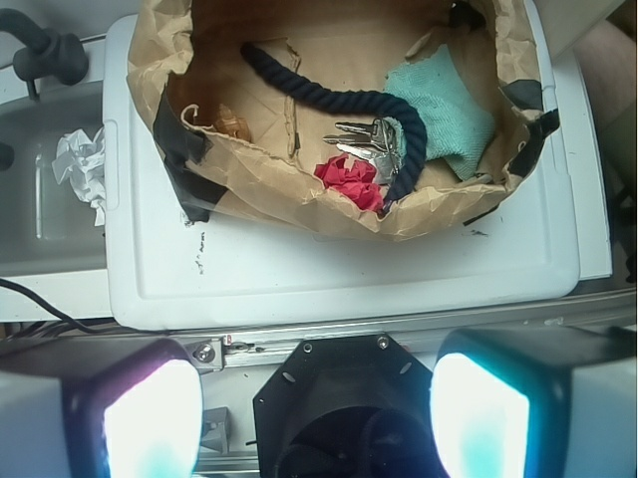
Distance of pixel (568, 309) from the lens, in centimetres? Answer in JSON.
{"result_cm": 27.8}
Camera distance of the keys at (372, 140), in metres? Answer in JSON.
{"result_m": 0.282}
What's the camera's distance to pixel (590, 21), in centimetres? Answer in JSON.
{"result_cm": 21.7}
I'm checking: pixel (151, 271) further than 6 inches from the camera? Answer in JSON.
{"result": true}
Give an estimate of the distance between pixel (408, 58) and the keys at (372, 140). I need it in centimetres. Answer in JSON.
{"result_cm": 7.8}
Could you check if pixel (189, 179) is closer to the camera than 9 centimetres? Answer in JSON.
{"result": false}
